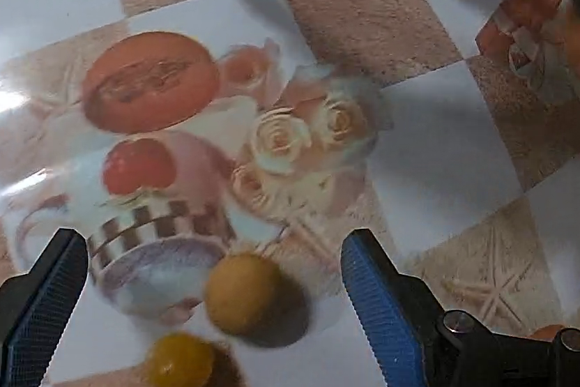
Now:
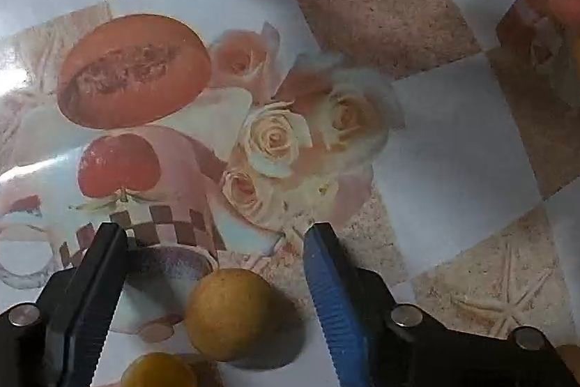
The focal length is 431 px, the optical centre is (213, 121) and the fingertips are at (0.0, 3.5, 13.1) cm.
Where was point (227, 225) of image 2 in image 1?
[237, 216]
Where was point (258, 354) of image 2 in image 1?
[268, 333]
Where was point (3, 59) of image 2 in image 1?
[28, 72]
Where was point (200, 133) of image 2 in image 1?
[212, 136]
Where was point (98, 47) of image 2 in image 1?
[118, 61]
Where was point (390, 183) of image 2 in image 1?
[381, 177]
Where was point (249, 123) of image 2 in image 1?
[255, 126]
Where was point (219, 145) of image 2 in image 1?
[229, 146]
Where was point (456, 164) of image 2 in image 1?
[441, 160]
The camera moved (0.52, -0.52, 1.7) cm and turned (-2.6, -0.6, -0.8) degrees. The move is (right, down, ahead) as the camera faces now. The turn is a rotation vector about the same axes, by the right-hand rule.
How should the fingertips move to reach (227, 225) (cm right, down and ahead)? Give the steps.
Same point in image 1: (237, 216)
Lens distortion: small
Corrected for the turn = (237, 216) rotated by (2.6, 0.6, 0.8) degrees = (240, 196)
Disparity in y = 196 - 225 = -29 px
Pixels from centre = 196 - 121 = 75 px
Depth = (focal length · move down - pixels from centre · move ahead) / disparity = (431 · (-0.52) - 75 · 1.7) / (-29) = (-224.12 - 127.5) / (-29) = -351.62 / (-29) = 12.1 cm
Right of the camera = (x - centre x) · depth / focal length = (227 - 213) · 12.1 / 431 = 0.4 cm
Down from the camera = (y - centre y) · depth / focal length = (225 - 121) · 12.1 / 431 = 2.9 cm
From the fingertips = (right, down, depth) - fingertips = (0.4, 2.9, 12.1) - (0.0, 3.5, 13.1) = (0.4, -0.6, -1.0) cm
Between the fingers? yes
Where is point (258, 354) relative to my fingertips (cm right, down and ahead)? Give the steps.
Same point in image 1: (268, 333)
Lens distortion: too large to triangulate
Depth by eye ≈ 11.5 cm
Right of the camera ≈ 1.3 cm
Down from the camera ≈ 7.0 cm
From the fingertips = (right, down, depth) - fingertips = (1.3, 7.0, 11.5) - (0.0, 3.5, 13.1) = (1.3, 3.5, -1.6) cm
Between the fingers? no
